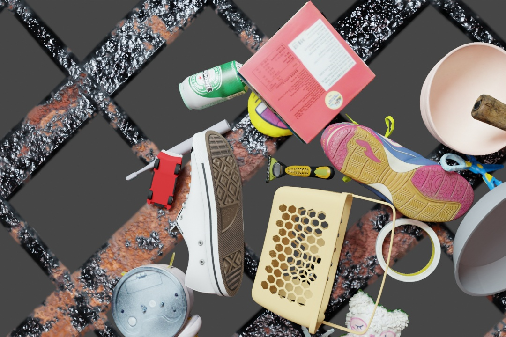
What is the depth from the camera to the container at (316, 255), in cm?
60.0
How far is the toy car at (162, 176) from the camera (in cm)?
67.3
